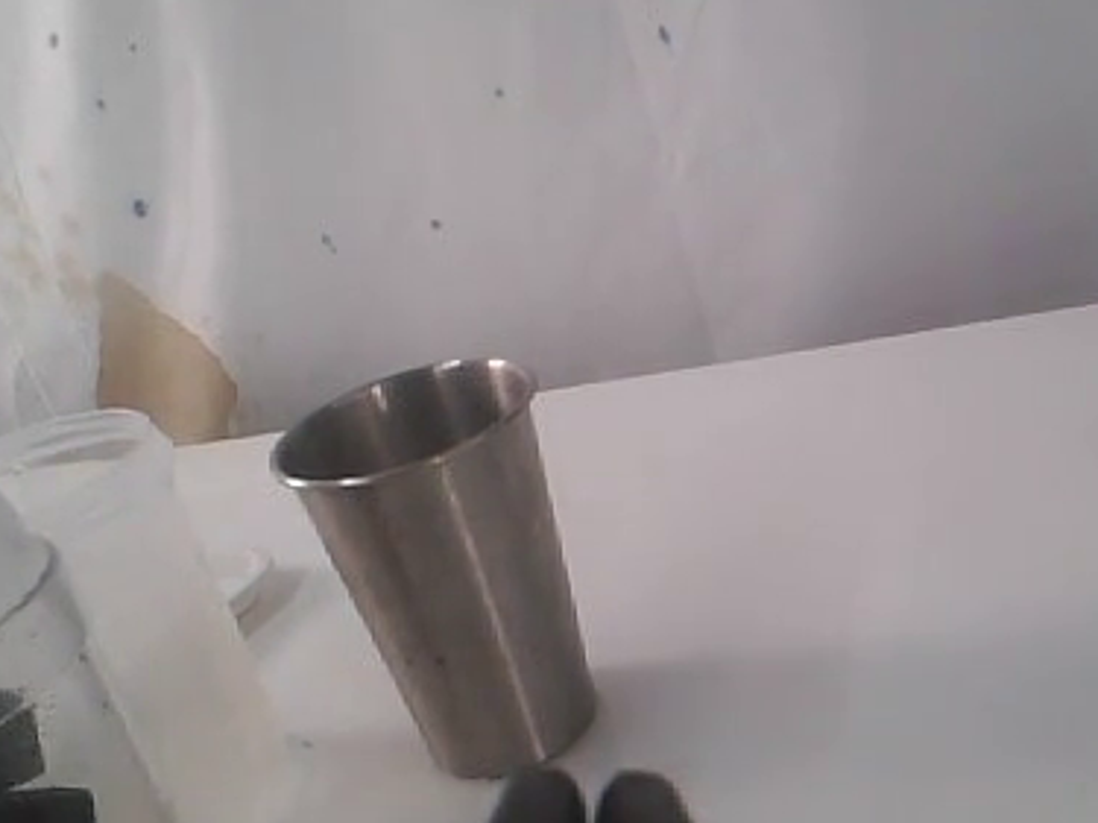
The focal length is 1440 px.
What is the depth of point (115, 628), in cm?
43.3
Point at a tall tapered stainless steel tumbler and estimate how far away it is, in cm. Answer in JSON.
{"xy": [417, 475], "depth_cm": 41.4}
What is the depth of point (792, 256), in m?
0.783
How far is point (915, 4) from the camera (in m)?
0.705
